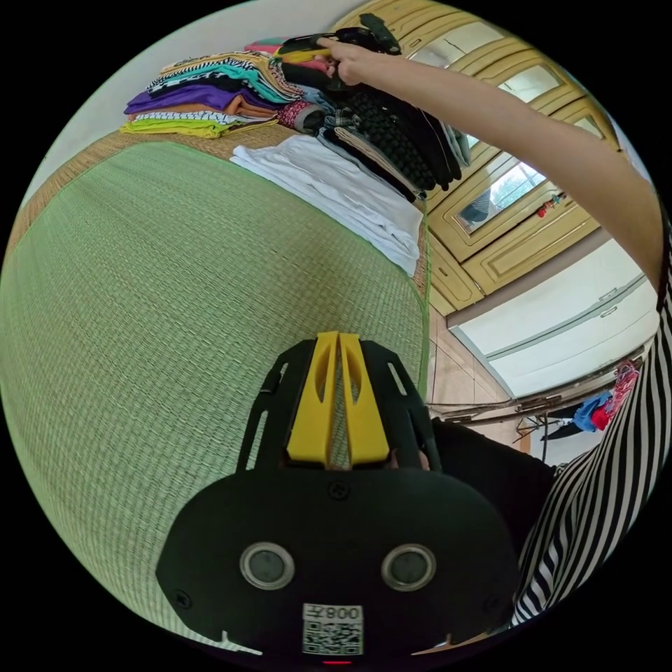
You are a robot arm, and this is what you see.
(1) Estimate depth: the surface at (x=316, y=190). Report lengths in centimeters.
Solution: 30 cm
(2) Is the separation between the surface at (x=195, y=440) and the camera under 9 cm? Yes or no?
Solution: no
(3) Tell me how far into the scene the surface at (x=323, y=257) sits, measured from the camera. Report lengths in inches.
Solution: 10 in
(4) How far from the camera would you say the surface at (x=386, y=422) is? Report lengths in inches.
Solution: 3 in
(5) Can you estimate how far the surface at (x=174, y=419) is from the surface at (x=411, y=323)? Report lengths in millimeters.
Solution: 306 mm
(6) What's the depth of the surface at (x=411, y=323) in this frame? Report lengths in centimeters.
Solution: 28 cm
